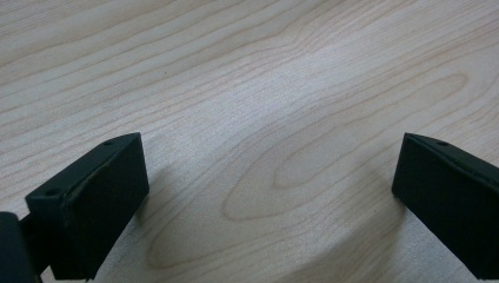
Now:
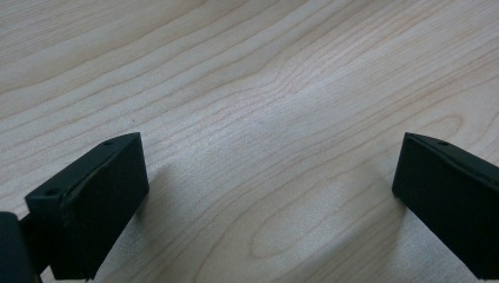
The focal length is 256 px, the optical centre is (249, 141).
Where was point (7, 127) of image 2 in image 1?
[53, 76]
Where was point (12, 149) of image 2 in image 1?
[58, 94]
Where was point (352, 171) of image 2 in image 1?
[365, 118]
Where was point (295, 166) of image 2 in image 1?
[314, 113]
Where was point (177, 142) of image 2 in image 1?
[206, 91]
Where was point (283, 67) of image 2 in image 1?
[301, 31]
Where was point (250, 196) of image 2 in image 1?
[273, 136]
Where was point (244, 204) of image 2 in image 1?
[268, 143]
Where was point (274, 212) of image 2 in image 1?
[296, 150]
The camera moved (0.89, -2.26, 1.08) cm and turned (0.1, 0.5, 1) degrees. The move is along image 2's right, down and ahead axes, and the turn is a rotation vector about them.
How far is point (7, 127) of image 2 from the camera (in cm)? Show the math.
Same point in image 1: (53, 76)
Lens distortion: small
Corrected for the turn = (53, 76) rotated by (-0.1, -0.5, -1) degrees = (48, 80)
Disparity in y = 80 - 127 = -47 px
Pixels from centre = 80 - 141 = -61 px
Depth = (focal length · move down - pixels from centre · move ahead) / disparity = (256 · (-2.26) - (-61) · 1.08) / (-47) = (-578.56 - (-65.88)) / (-47) = -512.68 / (-47) = 10.9 cm
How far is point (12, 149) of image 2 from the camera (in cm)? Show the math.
Same point in image 1: (58, 94)
Lens distortion: small
Corrected for the turn = (58, 94) rotated by (-0.1, -0.5, -1) degrees = (54, 98)
Disparity in y = 98 - 149 = -51 px
Pixels from centre = 98 - 141 = -43 px
Depth = (focal length · move down - pixels from centre · move ahead) / disparity = (256 · (-2.26) - (-43) · 1.08) / (-51) = (-578.56 - (-46.44)) / (-51) = -532.12 / (-51) = 10.4 cm
